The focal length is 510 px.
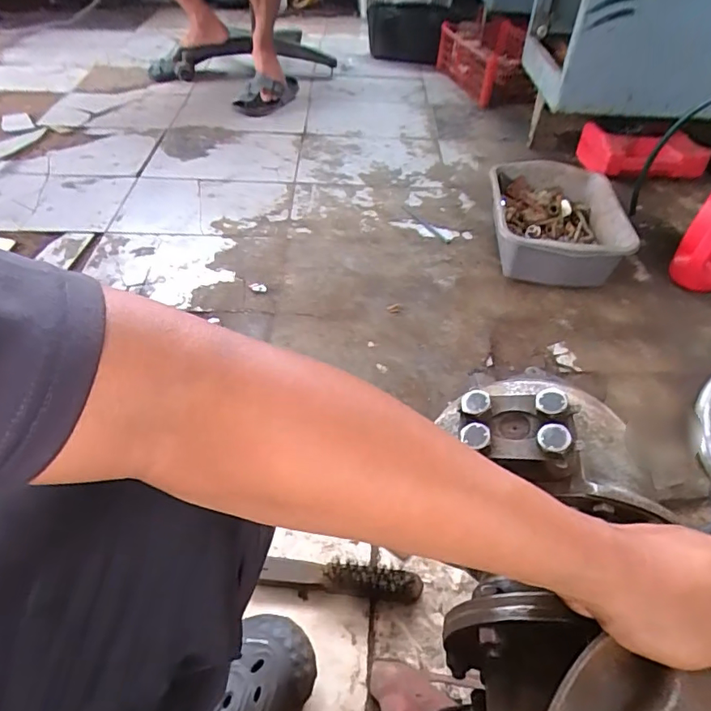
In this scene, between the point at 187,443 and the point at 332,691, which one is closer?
the point at 187,443

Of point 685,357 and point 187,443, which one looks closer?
point 187,443

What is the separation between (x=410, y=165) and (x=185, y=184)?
0.530 metres

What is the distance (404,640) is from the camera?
59.0 centimetres

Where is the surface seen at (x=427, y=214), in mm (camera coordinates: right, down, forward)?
(157, -310, 1115)

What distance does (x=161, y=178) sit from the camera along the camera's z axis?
113.9 cm

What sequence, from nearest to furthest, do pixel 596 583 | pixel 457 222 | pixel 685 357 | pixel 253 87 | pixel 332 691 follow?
pixel 596 583, pixel 332 691, pixel 685 357, pixel 457 222, pixel 253 87

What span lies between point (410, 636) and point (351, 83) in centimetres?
129.1

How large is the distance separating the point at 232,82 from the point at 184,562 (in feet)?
4.533

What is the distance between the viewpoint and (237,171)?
114.5 centimetres

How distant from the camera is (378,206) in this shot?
3.658 ft

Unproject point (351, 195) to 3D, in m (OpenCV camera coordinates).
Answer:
(-0.010, -0.357, 1.134)

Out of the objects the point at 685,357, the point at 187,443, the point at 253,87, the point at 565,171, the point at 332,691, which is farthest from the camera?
the point at 253,87

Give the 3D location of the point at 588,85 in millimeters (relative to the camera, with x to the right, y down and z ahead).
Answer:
(454, -526, 990)

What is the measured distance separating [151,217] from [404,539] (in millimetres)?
1036

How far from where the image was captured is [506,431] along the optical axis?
315mm

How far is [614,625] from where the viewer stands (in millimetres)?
251

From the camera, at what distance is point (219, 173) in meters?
1.162

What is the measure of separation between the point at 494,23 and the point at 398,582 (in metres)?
1.318

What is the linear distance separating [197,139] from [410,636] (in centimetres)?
115.4

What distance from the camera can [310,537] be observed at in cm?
67.0

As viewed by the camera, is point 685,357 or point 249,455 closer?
point 249,455

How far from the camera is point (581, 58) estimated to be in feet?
3.068
